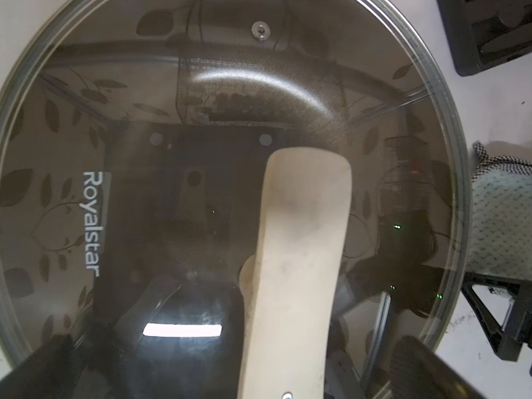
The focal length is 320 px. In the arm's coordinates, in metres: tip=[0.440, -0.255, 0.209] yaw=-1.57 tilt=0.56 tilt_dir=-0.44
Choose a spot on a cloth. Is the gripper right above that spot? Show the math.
Cloth: pixel (527, 197)
Going straight down, the gripper lands at: (177, 238)
Offset right in the image ≈ 0.384 m
Offset up in the image ≈ 0.028 m
Image right, in the arm's axes = (cos(yaw), sin(yaw)) = (cos(-1.57), sin(-1.57)) = (0.001, -1.000)
Image up, in the arm's axes = (-sin(yaw), cos(yaw)) = (1.000, 0.001)
Move = offset right · image right + offset up · image up = 0.384 · (0.001, -1.000) + 0.028 · (1.000, 0.001) = (0.028, -0.384) m
Target = tip + move = (0.440, -0.255) + (0.028, -0.384) = (0.468, -0.639) m
Distance to move = √(0.028² + (-0.384)²) = 0.385 m
Lined up (within 0.02 m)? 0.385 ≥ 0.02, so no
